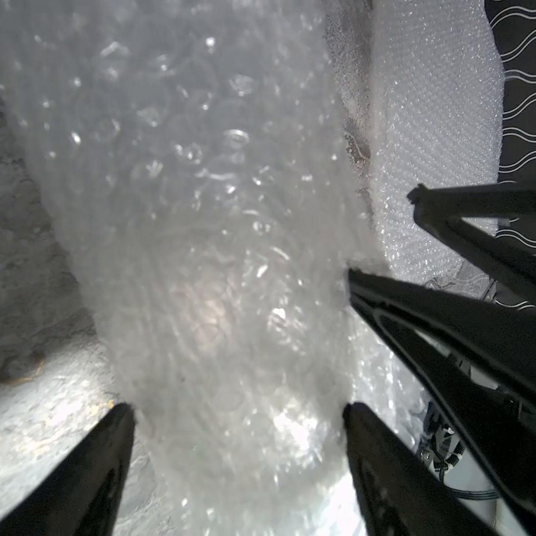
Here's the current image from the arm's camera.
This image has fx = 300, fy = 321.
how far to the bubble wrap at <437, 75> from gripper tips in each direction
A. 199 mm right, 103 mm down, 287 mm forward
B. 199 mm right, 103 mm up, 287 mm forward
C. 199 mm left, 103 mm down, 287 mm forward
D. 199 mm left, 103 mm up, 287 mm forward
B.
